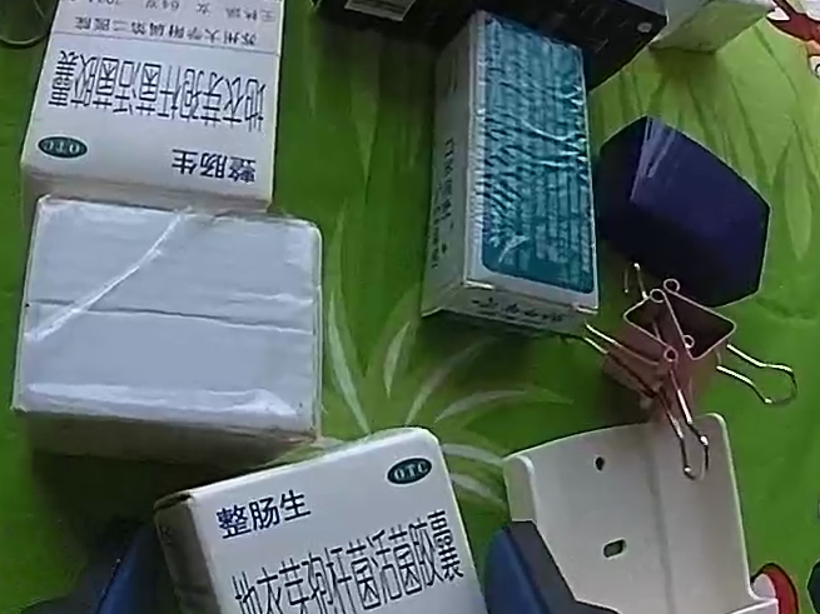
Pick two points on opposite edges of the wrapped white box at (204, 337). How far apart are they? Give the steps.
True size: about 4.4 cm
Endpoints: (20, 323), (321, 347)
Size in pixels = sqrt((321 - 20)^2 + (347 - 323)^2) = 302 px
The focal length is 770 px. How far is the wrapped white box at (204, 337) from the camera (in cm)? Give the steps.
Distance from the camera = focal length * true size / size in pixels = 770 * 4.4 / 302 = 11.2 cm
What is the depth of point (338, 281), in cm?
16.4
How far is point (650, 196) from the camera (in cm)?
17.3
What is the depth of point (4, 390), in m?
0.137
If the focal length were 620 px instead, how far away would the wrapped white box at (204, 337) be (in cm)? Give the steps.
Distance from the camera = focal length * true size / size in pixels = 620 * 4.4 / 302 = 9.0 cm
